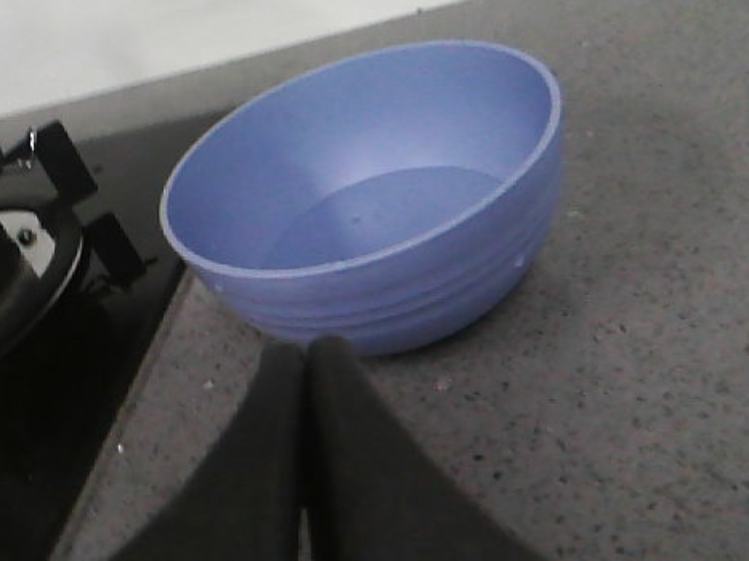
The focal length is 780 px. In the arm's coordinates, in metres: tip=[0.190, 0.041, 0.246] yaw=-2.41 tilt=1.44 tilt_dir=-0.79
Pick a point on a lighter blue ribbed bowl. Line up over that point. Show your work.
Lighter blue ribbed bowl: at (369, 205)
Spot straight below the gripper: below the picture
Offset right in the picture ≈ -0.004 m
Offset up in the picture ≈ 0.214 m
Picture right, in the arm's axes = (cos(yaw), sin(yaw)) = (cos(-2.41), sin(-2.41)) = (-0.744, -0.668)
Picture up, in the arm's axes = (-sin(yaw), cos(yaw)) = (0.668, -0.744)
Move = offset right × picture right + offset up × picture up = -0.004 × (-0.744, -0.668) + 0.214 × (0.668, -0.744) = (0.146, -0.157) m
New position = tip + move = (0.190, 0.041) + (0.146, -0.157) = (0.336, -0.116) m
Distance to move = √(0.146² + (-0.157)²) = 0.214 m
Lined up to begin with (within 0.02 m)? 0.214 ≥ 0.02, so no
